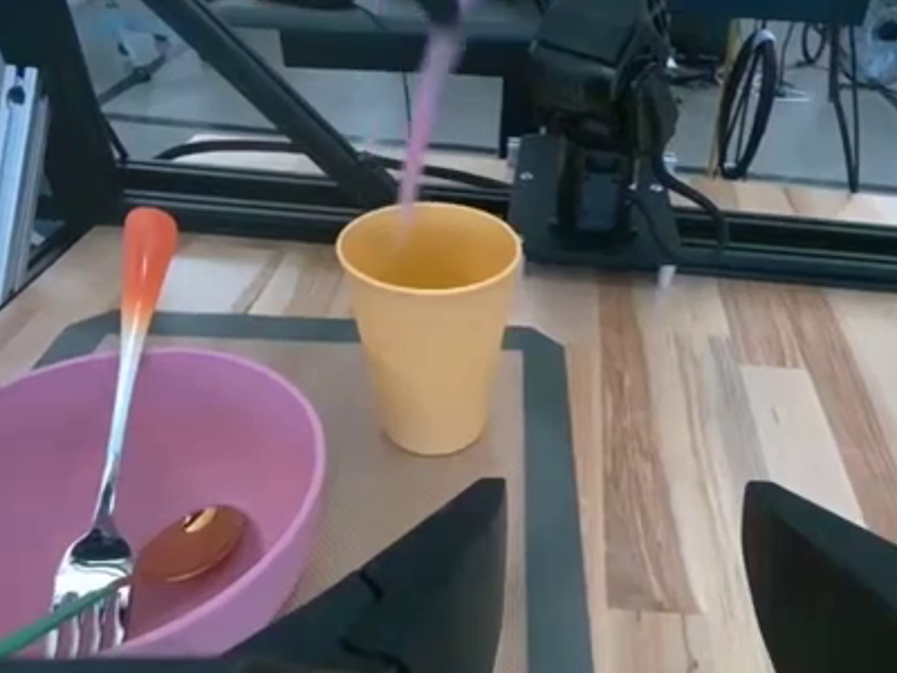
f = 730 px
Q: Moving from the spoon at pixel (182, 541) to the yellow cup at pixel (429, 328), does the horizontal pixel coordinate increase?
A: yes
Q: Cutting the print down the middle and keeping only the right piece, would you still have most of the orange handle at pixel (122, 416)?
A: no
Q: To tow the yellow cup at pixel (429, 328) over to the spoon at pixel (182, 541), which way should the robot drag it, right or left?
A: left
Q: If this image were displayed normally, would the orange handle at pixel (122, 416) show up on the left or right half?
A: left
